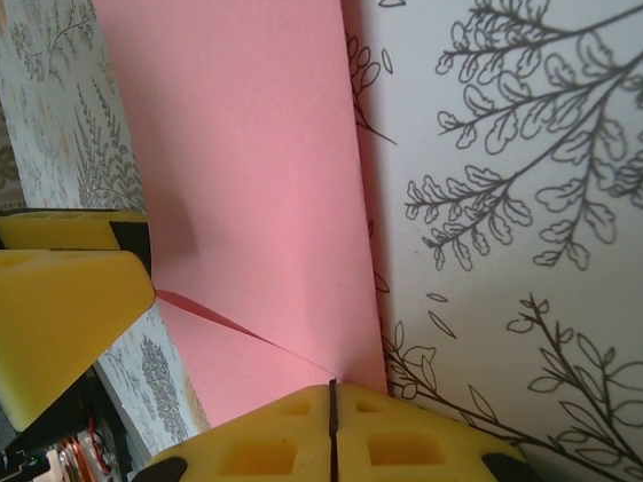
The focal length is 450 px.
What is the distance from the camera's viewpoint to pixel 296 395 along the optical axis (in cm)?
8.4

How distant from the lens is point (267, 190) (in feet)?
0.309

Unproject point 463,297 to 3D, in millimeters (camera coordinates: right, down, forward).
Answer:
(21, 8, 66)

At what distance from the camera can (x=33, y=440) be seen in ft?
1.301

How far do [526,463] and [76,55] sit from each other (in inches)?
9.20

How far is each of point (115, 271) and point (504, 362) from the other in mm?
89

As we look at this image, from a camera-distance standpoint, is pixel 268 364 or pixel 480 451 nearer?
pixel 480 451

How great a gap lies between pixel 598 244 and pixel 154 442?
295 millimetres

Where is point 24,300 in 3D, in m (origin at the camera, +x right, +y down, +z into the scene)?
(-0.062, 0.012, 0.094)

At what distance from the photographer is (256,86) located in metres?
0.087

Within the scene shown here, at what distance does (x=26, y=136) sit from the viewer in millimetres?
404

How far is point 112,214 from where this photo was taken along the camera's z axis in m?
0.159

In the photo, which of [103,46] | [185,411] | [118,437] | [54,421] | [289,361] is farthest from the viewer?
[54,421]

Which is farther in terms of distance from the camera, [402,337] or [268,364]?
[268,364]

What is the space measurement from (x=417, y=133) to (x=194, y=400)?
0.164 m

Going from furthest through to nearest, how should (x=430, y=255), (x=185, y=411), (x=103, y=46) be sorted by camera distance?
(x=185, y=411) > (x=103, y=46) > (x=430, y=255)

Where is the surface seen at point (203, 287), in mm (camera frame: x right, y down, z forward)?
(-35, 14, 133)

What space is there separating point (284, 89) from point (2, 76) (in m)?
0.482

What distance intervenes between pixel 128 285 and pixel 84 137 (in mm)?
156

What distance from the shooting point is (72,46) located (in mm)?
205

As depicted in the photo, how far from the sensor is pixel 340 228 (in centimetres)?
8.1

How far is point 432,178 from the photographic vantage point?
0.215ft

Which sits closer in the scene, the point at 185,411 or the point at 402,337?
the point at 402,337
